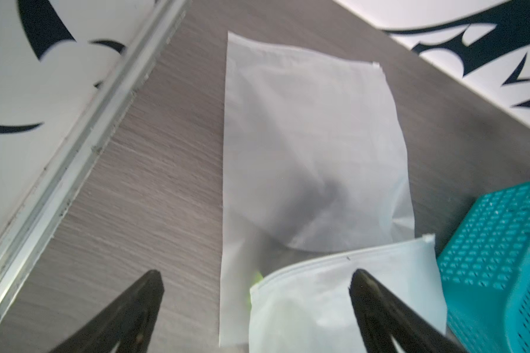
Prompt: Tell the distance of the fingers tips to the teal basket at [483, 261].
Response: 284 mm

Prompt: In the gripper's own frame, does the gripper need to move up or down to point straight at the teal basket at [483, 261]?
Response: down

